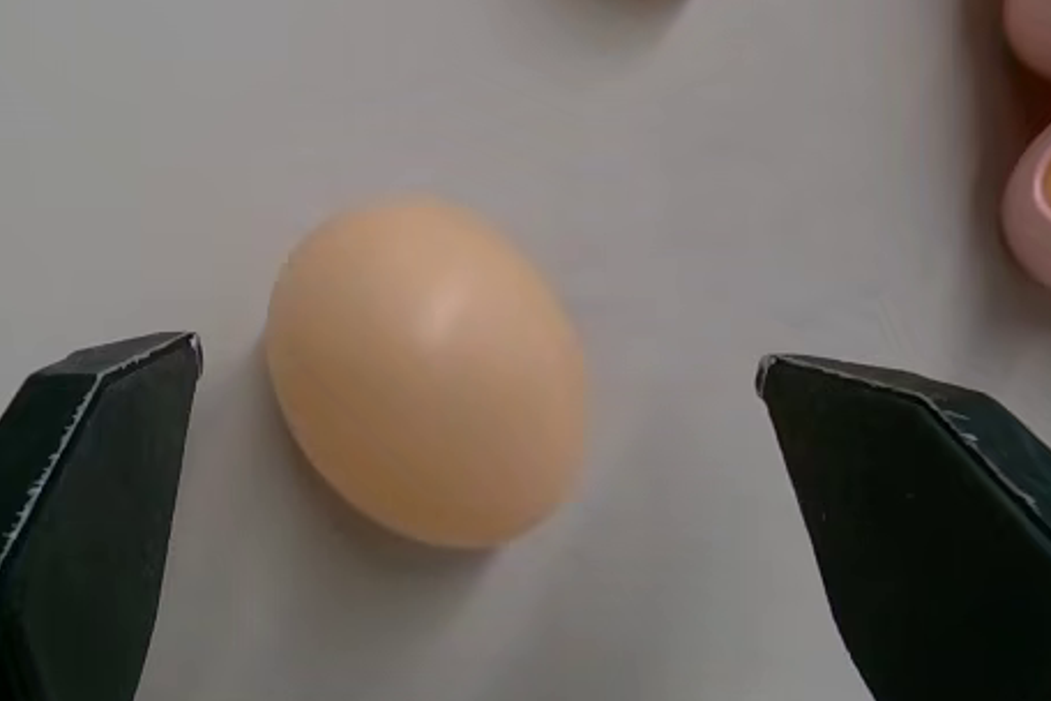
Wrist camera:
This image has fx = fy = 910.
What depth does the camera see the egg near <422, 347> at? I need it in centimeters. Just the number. 9.9
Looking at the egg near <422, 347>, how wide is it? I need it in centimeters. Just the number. 3.5
